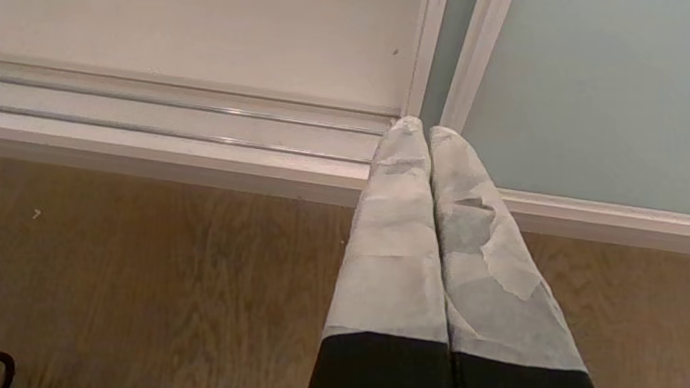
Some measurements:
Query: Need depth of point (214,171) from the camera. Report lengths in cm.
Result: 74.3 centimeters.
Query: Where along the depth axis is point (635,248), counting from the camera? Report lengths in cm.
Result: 75.2 centimeters.
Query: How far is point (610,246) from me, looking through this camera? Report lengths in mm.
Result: 753 millimeters.
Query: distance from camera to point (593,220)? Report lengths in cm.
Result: 74.0 centimeters.
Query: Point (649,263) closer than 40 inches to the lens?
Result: Yep.
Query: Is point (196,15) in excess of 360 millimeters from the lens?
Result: Yep.
